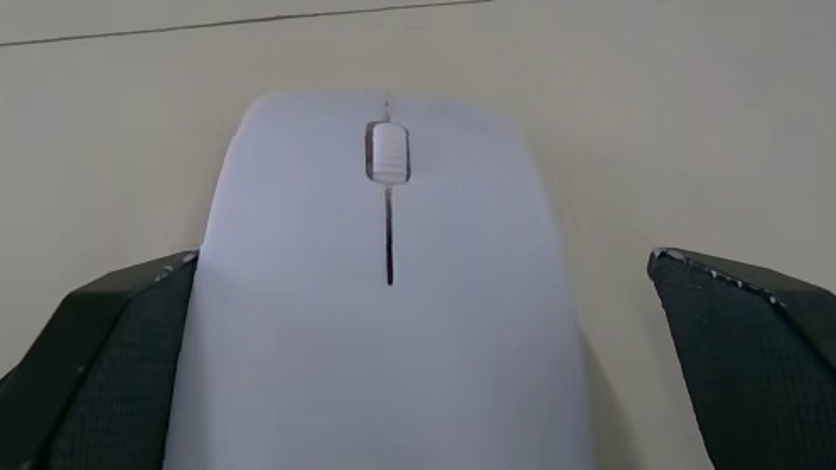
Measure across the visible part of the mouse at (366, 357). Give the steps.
Real size ~ 5.3 cm
Edges: (181, 357), (580, 357)
Apparent size = 580 - 181 = 399 px
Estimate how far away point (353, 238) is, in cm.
9.6
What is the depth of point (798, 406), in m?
0.068
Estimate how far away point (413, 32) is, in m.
0.175
